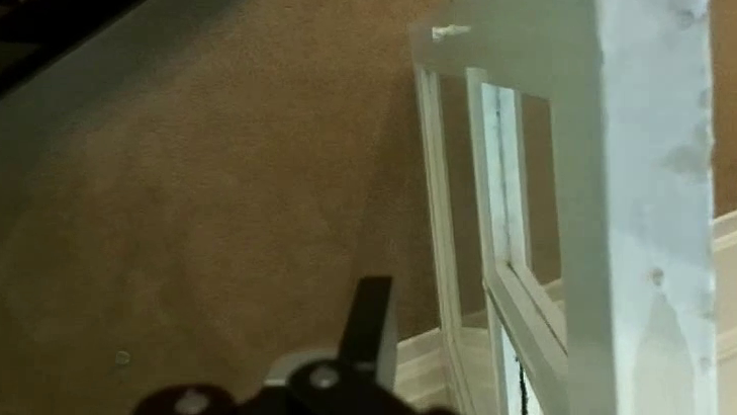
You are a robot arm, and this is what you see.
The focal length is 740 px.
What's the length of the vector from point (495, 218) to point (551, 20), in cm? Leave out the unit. 22.5
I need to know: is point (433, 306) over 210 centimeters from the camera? no
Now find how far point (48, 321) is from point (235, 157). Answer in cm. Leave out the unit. 37.6
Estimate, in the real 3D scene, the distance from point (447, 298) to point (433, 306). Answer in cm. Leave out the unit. 16.6
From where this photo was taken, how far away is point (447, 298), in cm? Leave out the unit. 102.1
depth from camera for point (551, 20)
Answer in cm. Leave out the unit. 20.3
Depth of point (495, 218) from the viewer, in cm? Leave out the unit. 41.9
